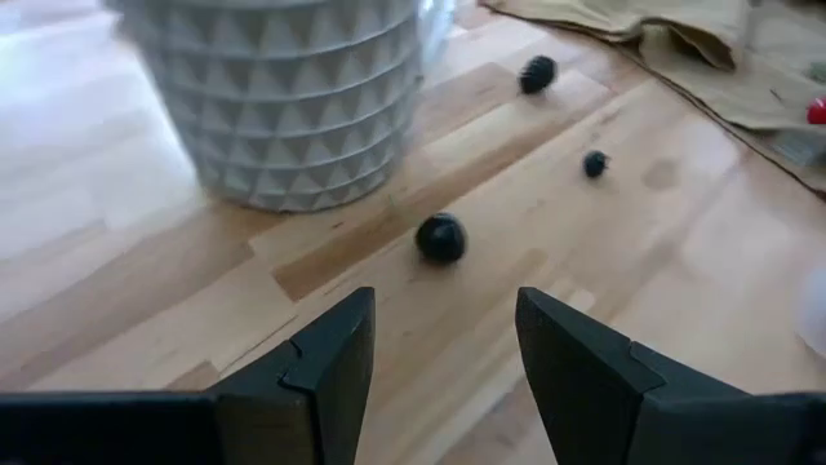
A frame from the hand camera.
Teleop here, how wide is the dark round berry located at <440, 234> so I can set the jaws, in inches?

about 0.9 inches

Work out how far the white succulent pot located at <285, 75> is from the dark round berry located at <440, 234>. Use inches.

about 3.7 inches

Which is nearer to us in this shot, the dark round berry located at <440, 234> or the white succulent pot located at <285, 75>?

the white succulent pot

